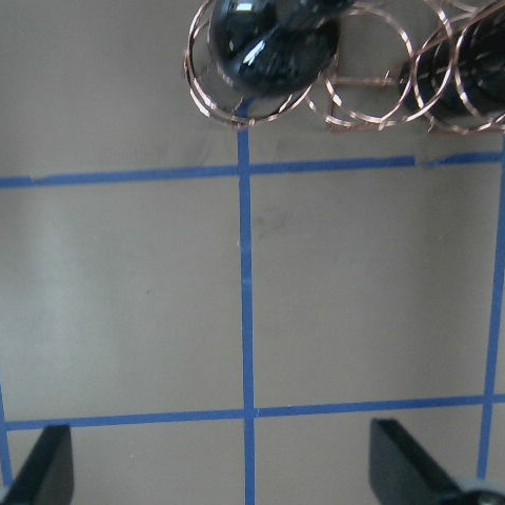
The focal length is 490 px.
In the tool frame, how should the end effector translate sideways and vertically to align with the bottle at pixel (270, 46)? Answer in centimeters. right: 3 cm, up: 16 cm
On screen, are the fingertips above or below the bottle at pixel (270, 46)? below
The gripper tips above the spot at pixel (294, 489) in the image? yes
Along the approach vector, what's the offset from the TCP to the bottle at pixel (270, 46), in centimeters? ~10 cm
